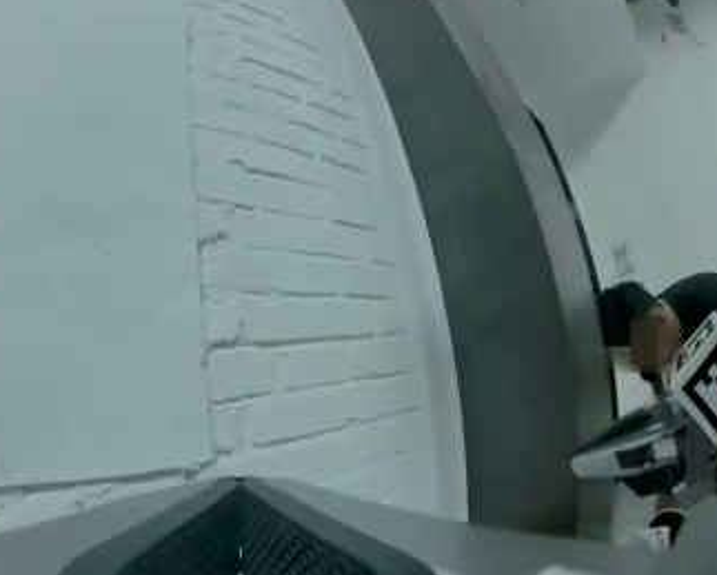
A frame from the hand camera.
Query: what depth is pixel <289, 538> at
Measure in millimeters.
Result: 73 millimeters
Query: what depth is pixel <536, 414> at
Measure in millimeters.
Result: 579 millimeters
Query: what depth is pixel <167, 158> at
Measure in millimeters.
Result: 378 millimeters
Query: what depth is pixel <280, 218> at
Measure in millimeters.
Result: 491 millimeters
